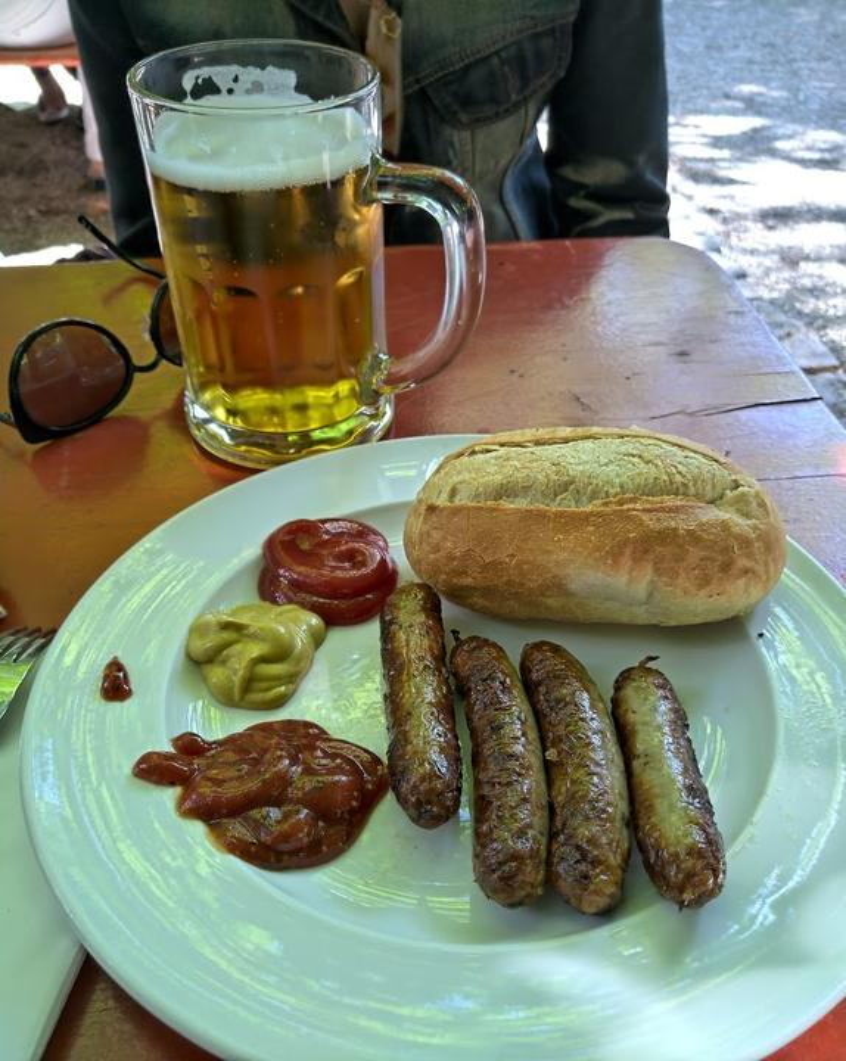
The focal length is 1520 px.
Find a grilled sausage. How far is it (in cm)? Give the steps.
Position in the image: (503, 775)
Endpoints: (485, 640), (518, 905)
Span in the image = sqrt((518 - 485)^2 + (905 - 640)^2) = 267 px
Real span ≈ 7.6 cm
Depth = focal length * real span / span in the image = 1520 * 7.6 / 267 = 43.3 cm
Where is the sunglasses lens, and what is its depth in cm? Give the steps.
Position in the image: (70, 376)
Endpoints: (22, 404), (115, 349)
Span in the image = sqrt((115 - 22)^2 + (404 - 349)^2) = 108 px
Real span ≈ 4.3 cm
Depth = focal length * real span / span in the image = 1520 * 4.3 / 108 = 60.5 cm
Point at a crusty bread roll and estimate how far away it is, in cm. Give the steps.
Position in the image: (596, 528)
Endpoints: (407, 519), (784, 540)
Span in the image = sqrt((784 - 407)^2 + (540 - 519)^2) = 378 px
Real span ≈ 12.4 cm
Depth = focal length * real span / span in the image = 1520 * 12.4 / 378 = 49.9 cm
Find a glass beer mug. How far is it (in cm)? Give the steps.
Position in the image: (288, 243)
Endpoints: (243, 40), (335, 447)
Span in the image = sqrt((335 - 243)^2 + (447 - 40)^2) = 417 px
Real span ≈ 15.1 cm
Depth = focal length * real span / span in the image = 1520 * 15.1 / 417 = 55.0 cm
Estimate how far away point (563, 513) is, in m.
0.498
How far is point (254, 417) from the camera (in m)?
0.580
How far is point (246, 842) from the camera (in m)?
0.431
